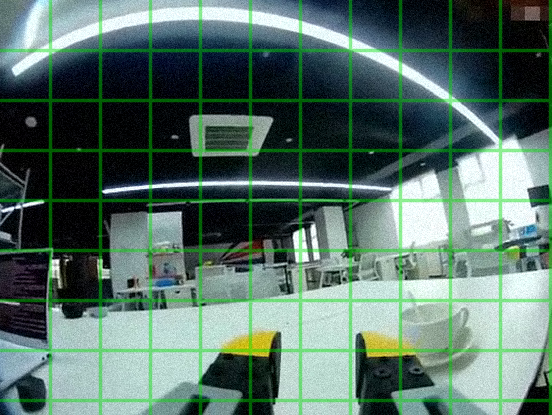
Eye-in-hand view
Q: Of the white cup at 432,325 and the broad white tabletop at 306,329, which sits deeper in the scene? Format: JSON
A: {"answer": "broad white tabletop"}
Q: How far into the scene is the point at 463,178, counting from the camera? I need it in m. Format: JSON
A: {"answer_m": 3.80}
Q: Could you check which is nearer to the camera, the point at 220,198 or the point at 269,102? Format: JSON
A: {"answer": "point at 269,102"}
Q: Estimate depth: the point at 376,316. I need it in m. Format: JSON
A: {"answer_m": 0.53}
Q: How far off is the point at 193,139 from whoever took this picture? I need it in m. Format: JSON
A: {"answer_m": 2.70}
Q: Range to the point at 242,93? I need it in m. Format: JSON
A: {"answer_m": 2.31}
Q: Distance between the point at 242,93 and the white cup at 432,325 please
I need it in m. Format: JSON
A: {"answer_m": 2.60}
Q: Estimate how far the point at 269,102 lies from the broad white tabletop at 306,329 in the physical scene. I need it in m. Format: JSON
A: {"answer_m": 2.52}
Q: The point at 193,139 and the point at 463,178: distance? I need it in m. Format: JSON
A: {"answer_m": 5.30}
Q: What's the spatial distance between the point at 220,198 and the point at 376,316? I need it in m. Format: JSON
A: {"answer_m": 5.13}
